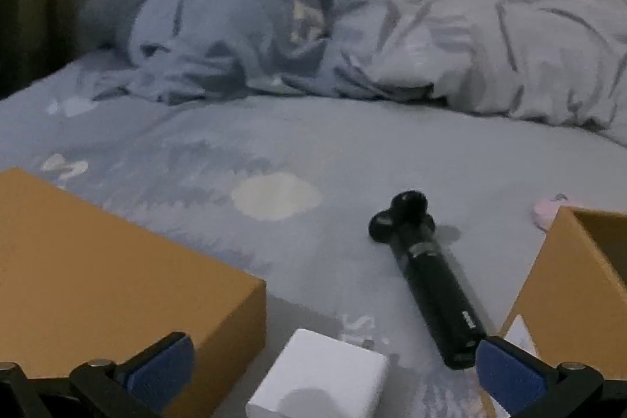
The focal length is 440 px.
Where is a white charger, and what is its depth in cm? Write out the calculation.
Location: (320, 400)
Opposite edges: (263, 378), (373, 416)
Size in pixels = √((373 - 263)² + (416 - 378)²) = 116 px
Real size ≈ 5.1 cm
Distance from the camera = focal length · real size / size in pixels = 440 · 5.1 / 116 = 19.3 cm
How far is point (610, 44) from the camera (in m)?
0.74
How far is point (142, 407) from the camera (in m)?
0.07
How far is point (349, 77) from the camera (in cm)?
65.4
